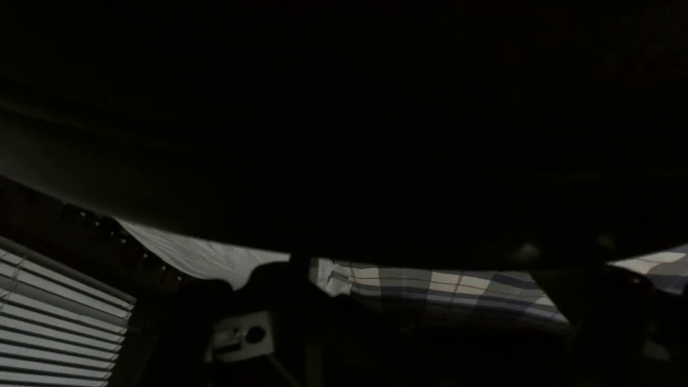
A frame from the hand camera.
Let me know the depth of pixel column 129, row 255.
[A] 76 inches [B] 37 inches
[B]

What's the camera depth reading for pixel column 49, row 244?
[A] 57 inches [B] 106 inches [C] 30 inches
[C]

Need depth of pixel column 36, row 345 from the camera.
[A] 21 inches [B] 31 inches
[B]

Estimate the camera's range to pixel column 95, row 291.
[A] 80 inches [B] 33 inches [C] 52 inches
[B]

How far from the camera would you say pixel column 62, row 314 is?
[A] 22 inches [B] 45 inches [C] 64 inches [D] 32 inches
[D]

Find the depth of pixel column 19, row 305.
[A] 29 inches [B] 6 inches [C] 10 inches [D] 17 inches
[A]

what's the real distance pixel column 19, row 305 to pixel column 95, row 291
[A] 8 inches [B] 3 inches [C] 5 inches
[C]

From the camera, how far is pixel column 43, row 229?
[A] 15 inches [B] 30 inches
[B]

